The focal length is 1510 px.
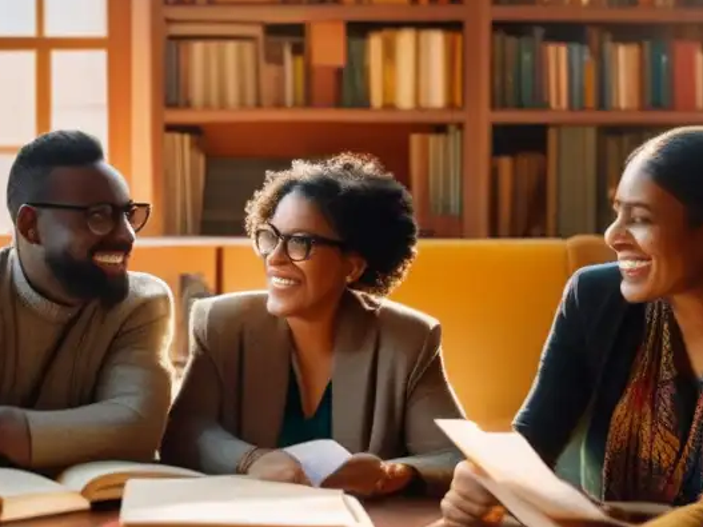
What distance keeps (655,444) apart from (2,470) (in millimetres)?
1029

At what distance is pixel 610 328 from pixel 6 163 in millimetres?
3477

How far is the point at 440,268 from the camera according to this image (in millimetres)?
3894

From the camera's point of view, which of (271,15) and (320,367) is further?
(271,15)

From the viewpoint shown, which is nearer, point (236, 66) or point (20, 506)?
point (20, 506)

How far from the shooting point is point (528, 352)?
387 centimetres

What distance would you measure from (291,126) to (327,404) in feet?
9.35

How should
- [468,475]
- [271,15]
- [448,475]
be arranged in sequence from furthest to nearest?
[271,15], [448,475], [468,475]

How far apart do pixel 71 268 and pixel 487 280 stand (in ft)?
5.21

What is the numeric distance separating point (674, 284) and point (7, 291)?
112cm

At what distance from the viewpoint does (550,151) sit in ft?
17.2

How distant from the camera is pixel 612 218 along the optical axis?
5.29 m

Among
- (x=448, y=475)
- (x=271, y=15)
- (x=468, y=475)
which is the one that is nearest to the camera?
(x=468, y=475)

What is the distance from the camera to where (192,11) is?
512 centimetres

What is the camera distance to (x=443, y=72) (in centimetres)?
522

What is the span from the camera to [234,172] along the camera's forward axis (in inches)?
211

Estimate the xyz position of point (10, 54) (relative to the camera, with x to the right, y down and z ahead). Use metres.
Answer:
(-1.24, -0.76, 5.49)

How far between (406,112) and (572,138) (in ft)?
1.93

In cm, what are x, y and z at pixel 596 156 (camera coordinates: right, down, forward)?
(85, -37, 527)

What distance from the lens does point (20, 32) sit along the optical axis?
18.0 feet

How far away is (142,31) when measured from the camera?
5.44 meters

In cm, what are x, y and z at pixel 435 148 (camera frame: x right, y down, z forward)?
(29, -40, 525)

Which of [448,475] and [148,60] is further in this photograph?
[148,60]
